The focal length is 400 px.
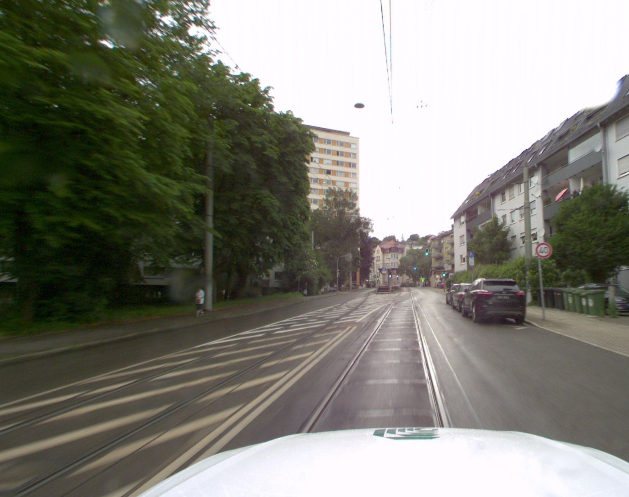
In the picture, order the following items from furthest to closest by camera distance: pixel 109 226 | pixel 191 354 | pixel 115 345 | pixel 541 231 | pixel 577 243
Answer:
pixel 541 231 > pixel 577 243 > pixel 109 226 > pixel 115 345 > pixel 191 354

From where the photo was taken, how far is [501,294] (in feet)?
42.9

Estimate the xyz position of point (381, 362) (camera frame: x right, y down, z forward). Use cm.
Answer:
(130, 215, 738)

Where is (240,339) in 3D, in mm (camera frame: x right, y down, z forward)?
(-1986, 2622, 12102)

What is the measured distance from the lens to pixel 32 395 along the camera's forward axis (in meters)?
6.92

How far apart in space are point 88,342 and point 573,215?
76.3 feet

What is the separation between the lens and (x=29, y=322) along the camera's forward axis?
1610cm

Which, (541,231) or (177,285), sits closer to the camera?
(541,231)

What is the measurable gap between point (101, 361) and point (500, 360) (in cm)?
863

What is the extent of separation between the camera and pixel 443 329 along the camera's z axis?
12001 millimetres

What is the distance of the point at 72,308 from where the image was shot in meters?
17.4

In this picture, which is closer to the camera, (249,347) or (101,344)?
(249,347)

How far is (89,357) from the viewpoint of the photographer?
10649 millimetres

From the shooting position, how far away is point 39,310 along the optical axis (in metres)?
16.6

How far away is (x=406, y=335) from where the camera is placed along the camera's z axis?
36.3 feet

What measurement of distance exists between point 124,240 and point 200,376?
32.6 ft

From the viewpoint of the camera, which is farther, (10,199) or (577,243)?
(577,243)

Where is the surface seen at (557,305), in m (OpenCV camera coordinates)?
(12.02, 2.72, 17.44)

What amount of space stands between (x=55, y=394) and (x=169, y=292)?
39.8 meters

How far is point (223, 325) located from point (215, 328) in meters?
0.52

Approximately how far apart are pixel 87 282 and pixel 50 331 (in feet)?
11.1

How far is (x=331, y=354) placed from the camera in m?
8.65

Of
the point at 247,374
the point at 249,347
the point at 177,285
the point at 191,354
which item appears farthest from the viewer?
the point at 177,285
